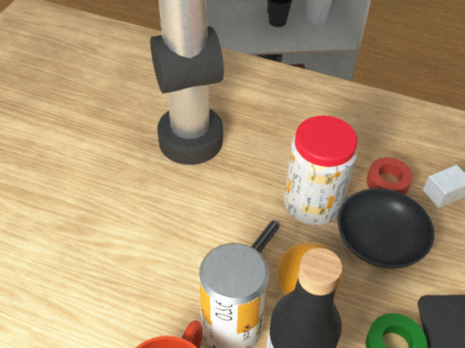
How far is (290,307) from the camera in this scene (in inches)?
18.40

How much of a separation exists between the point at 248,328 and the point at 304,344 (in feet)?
0.367

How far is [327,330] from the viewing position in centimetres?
46.8

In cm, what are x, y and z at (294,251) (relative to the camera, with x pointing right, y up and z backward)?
(6.7, -8.4, -63.4)

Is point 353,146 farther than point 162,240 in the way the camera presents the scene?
No

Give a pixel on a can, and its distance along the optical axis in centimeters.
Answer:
(233, 296), 52.9 centimeters

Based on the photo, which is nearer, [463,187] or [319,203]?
[319,203]

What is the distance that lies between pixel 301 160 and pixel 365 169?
6.68 inches

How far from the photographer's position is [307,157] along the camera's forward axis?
2.107 feet

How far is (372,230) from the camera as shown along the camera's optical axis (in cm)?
72.0

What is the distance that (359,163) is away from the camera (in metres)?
0.795

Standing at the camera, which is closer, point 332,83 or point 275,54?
point 332,83

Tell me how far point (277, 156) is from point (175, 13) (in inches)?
10.21

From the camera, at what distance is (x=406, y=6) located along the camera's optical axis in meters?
2.655

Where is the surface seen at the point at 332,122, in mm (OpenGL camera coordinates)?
(114, 59, -668)

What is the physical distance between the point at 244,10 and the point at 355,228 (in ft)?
3.631

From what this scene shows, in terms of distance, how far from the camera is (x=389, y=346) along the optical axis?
2.064 feet

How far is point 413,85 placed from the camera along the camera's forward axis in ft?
7.592
